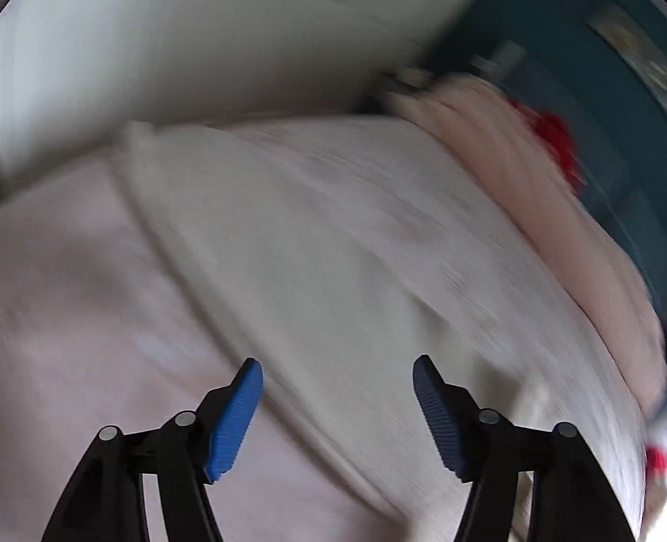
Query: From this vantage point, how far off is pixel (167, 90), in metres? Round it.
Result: 0.63
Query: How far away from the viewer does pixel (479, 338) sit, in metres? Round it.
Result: 0.29
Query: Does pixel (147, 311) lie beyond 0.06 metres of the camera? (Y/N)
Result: Y
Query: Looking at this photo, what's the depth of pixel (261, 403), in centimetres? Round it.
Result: 15
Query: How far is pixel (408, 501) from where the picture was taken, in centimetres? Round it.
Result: 15
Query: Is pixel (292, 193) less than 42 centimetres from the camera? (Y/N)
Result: Y
